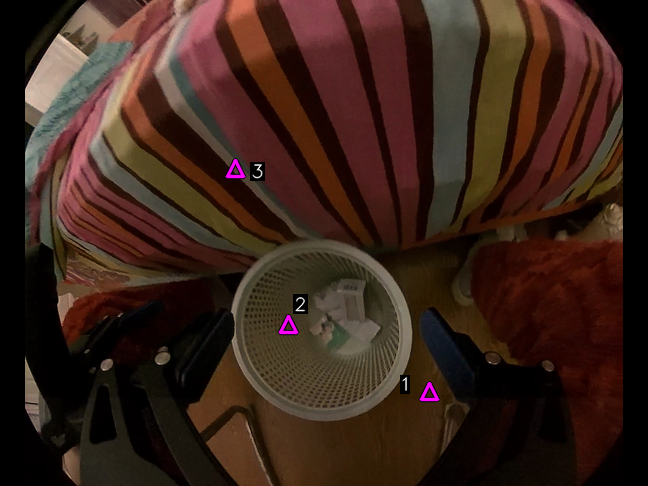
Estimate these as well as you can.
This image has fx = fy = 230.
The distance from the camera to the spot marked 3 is 16 cm.
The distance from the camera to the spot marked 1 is 41 cm.
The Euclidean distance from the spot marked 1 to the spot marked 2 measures 36 cm.
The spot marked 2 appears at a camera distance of 43 cm.
